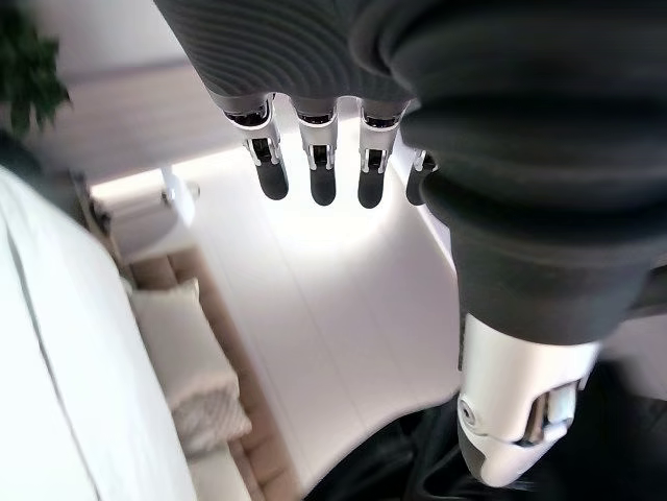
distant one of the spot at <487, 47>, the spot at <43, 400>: the spot at <43, 400>
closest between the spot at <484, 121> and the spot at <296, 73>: the spot at <484, 121>
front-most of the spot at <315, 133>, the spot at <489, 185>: the spot at <489, 185>
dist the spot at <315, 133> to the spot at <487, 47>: 109 millimetres
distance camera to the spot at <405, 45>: 52 millimetres
